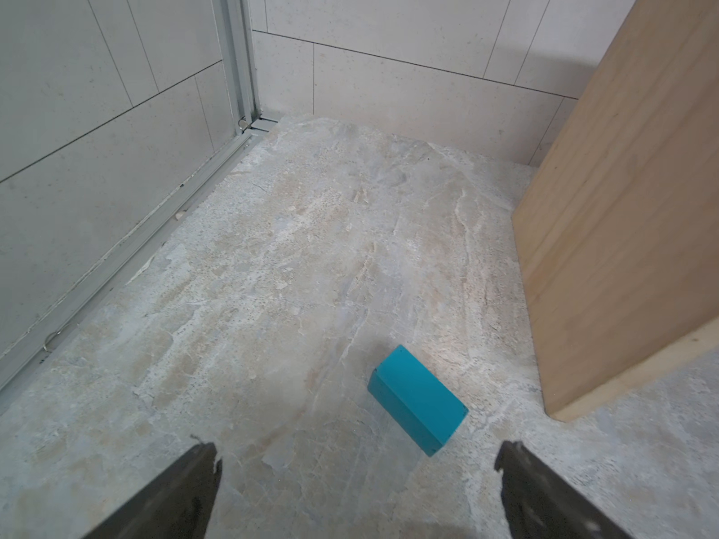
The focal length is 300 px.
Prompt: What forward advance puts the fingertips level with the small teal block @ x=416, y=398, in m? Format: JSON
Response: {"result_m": 0.056}

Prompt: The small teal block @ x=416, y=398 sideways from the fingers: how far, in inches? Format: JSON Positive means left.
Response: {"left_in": -1.2}

